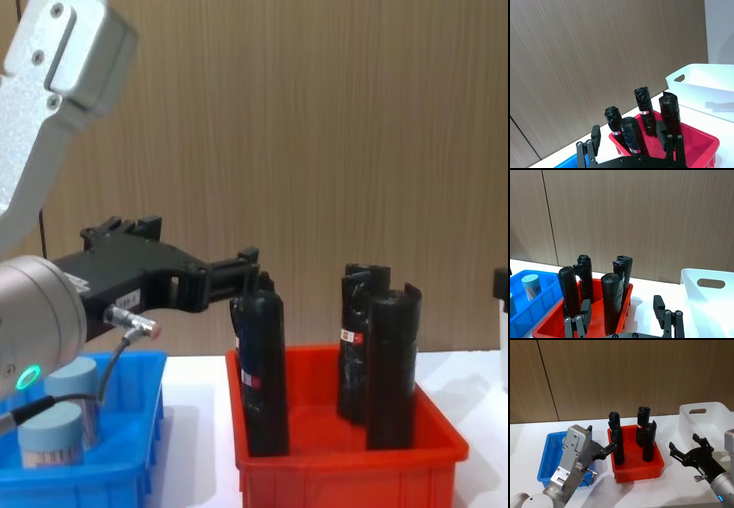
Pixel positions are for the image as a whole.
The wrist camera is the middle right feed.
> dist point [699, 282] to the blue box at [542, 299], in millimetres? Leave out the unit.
545
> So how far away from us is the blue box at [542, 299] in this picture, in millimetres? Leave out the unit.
432
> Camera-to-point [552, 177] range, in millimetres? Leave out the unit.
605
